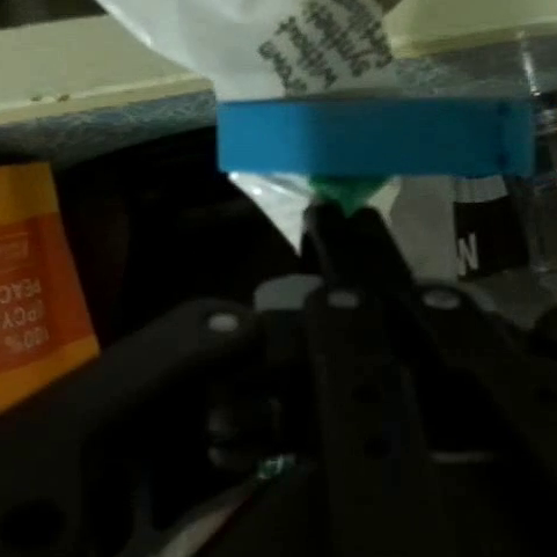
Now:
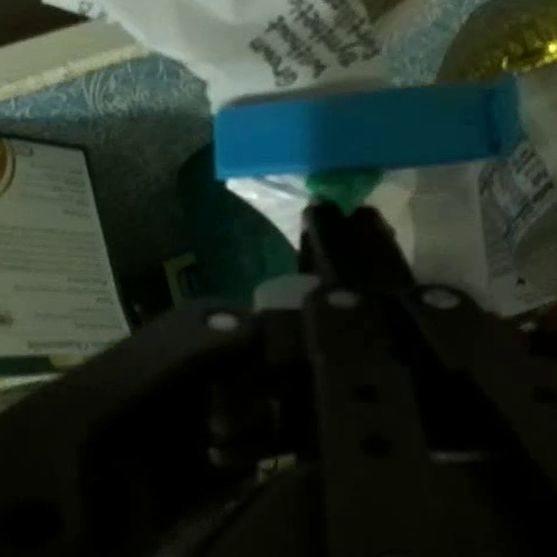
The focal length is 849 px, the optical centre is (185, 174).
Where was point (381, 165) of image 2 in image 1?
moved
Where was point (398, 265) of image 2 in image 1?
on the gripper
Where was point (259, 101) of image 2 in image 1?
moved
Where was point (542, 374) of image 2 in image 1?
on the gripper
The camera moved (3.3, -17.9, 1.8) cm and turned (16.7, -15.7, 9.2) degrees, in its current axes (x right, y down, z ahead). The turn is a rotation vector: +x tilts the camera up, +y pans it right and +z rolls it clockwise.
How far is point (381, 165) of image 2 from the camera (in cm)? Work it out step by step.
Same point in image 1: it moved, so can't triangulate
Depth: about 15.0 cm
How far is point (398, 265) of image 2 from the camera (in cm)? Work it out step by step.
Same point in image 1: it moves with the camera, so can't triangulate
Depth: about 14.2 cm
